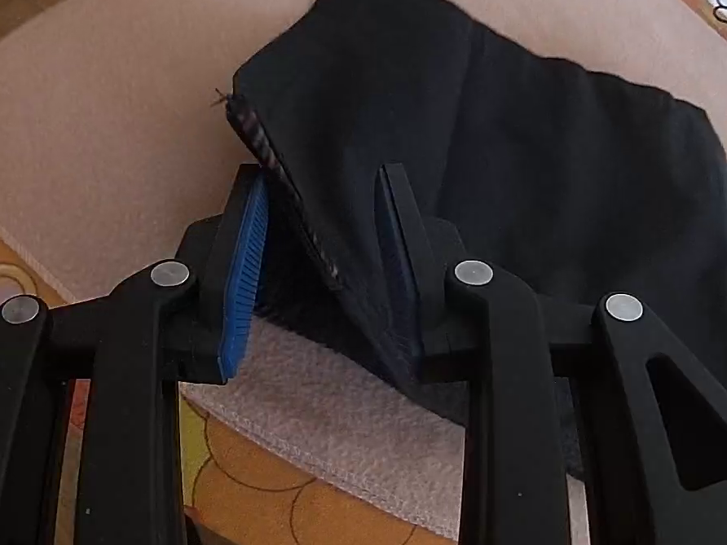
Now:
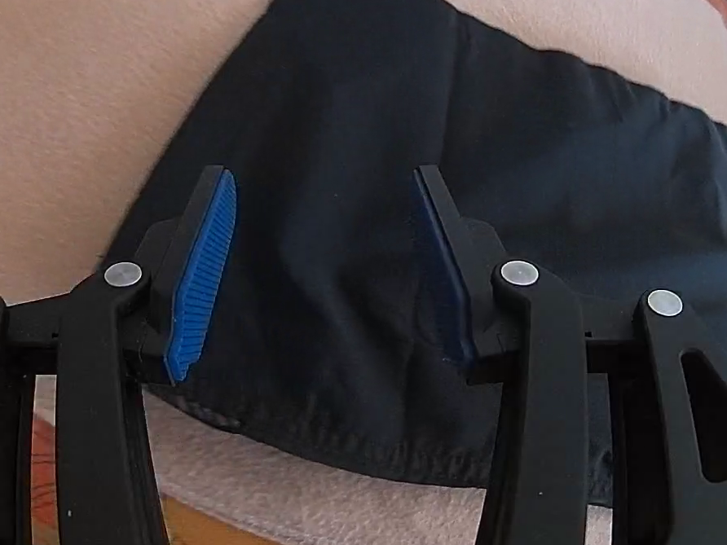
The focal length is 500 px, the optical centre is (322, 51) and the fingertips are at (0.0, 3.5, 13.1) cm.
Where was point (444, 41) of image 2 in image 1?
[461, 47]
